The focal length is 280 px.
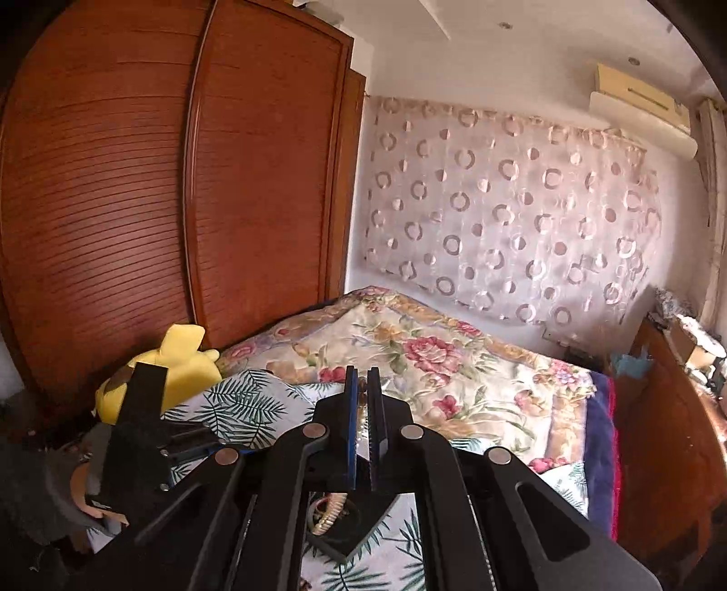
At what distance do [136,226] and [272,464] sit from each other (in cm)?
91.6

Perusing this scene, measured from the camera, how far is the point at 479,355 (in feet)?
3.83

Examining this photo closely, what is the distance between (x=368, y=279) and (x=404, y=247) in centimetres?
45.1

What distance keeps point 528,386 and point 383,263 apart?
5.221 feet

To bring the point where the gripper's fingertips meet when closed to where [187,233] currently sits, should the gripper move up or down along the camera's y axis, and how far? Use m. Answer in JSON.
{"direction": "up", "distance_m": 0.273}

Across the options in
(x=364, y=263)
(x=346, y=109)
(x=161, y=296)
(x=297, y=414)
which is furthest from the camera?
(x=364, y=263)

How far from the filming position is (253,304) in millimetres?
1121

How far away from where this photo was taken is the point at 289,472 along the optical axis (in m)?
0.06

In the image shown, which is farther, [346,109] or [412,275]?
[412,275]

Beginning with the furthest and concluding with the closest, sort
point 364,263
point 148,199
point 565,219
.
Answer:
point 364,263 → point 565,219 → point 148,199

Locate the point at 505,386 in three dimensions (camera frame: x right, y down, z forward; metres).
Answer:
(0.563, 0.315, 0.970)

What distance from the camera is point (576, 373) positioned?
1022mm

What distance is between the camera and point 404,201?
2.04 meters

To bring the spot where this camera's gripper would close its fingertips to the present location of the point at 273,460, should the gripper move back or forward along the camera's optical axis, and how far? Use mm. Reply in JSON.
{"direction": "back", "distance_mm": 62}

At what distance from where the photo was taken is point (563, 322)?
63.41 inches

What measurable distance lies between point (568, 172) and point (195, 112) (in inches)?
78.71

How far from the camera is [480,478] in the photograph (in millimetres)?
66

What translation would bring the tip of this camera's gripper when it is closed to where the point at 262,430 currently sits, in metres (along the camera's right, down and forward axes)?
(-0.164, 0.167, 0.278)

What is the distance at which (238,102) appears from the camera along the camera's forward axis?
70.1 cm

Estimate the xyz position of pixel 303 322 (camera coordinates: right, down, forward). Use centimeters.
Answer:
(-25.0, 6.7, 117.2)

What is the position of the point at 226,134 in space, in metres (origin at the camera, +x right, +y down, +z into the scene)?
(-0.457, -0.580, 0.729)

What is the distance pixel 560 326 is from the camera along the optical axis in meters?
1.63

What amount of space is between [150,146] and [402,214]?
1.82 m

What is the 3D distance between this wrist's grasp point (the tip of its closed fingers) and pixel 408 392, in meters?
0.84

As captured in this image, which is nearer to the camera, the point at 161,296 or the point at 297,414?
the point at 297,414

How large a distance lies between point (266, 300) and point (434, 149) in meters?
1.57

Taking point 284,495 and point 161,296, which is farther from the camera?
point 161,296
